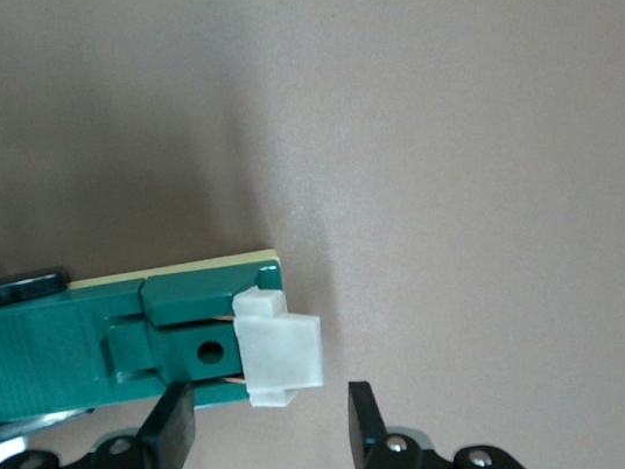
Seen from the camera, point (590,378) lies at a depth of 23.4 cm.
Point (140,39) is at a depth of 18.2 cm.
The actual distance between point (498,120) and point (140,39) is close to 16.0 cm.
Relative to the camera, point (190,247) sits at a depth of 19.4 cm.
